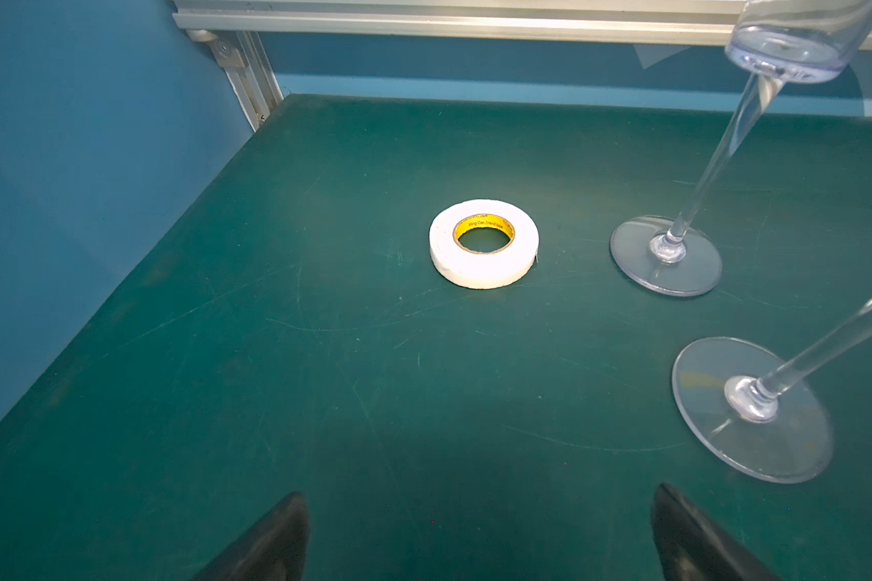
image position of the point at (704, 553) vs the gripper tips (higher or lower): lower
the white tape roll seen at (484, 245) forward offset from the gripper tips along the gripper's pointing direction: 16.9 centimetres
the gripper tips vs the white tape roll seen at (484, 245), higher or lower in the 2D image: lower
